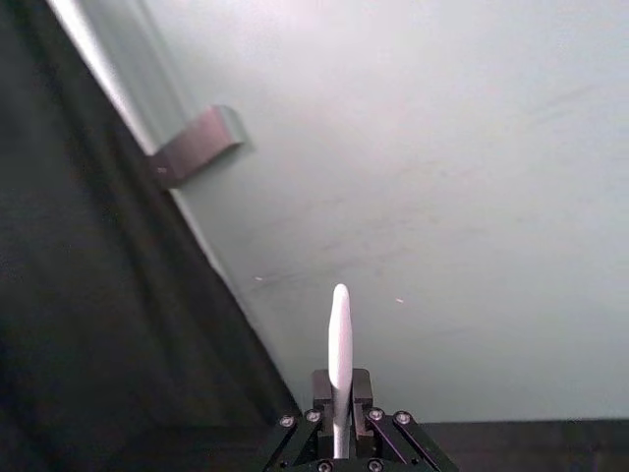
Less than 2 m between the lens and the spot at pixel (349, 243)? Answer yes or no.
Yes.
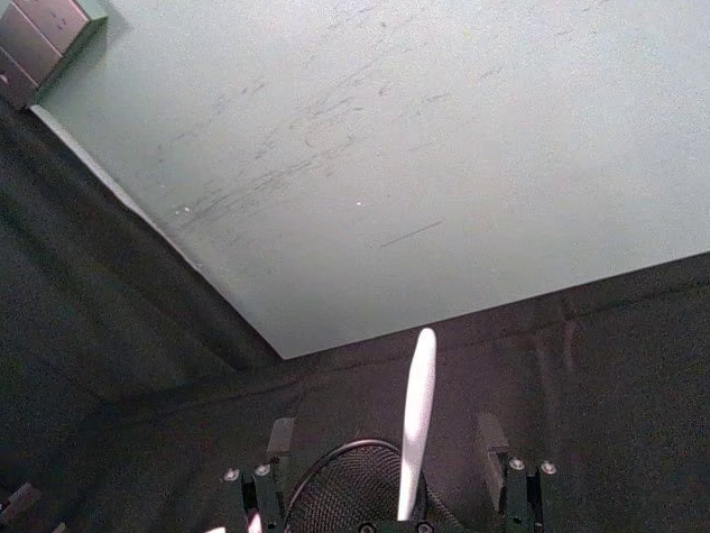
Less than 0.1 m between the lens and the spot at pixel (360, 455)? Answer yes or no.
No.
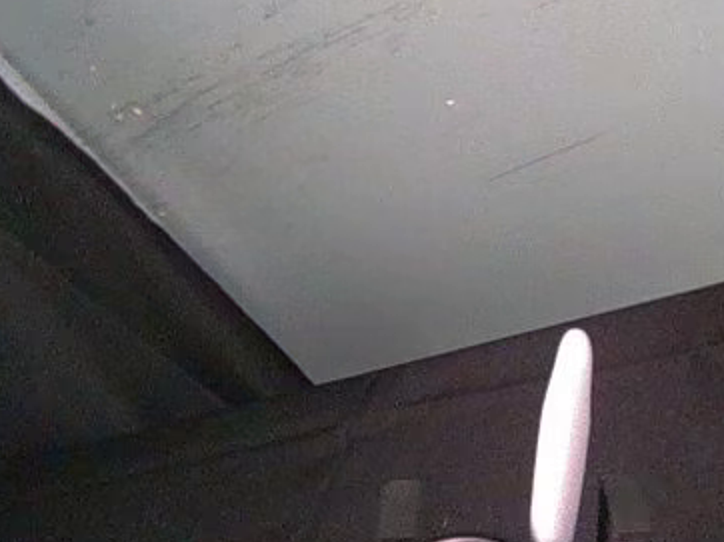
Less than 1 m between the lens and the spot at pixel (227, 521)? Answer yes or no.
Yes.
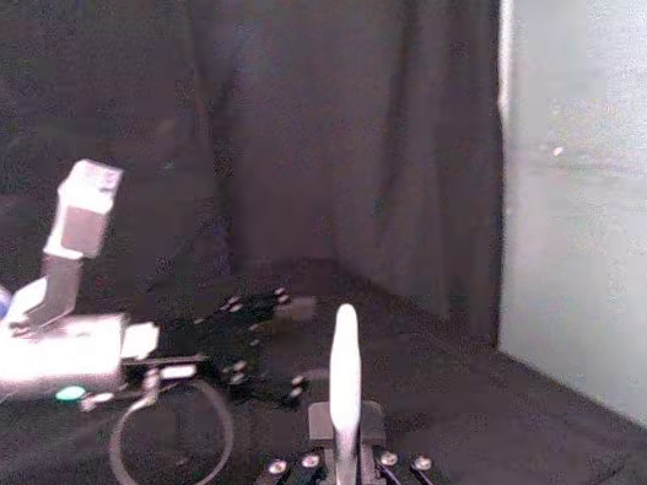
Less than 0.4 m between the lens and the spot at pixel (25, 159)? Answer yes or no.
No.
